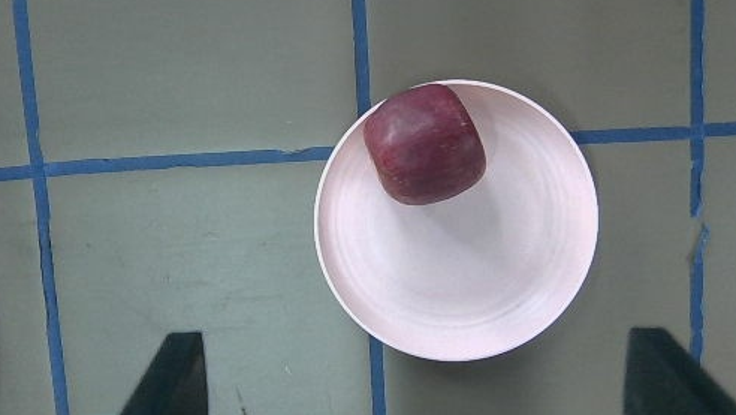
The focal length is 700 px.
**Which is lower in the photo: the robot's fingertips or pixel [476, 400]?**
pixel [476, 400]

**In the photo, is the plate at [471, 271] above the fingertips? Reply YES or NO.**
YES

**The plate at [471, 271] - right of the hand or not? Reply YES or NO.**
YES

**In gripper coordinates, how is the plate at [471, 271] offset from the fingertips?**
right 60 mm / down 101 mm / forward 342 mm

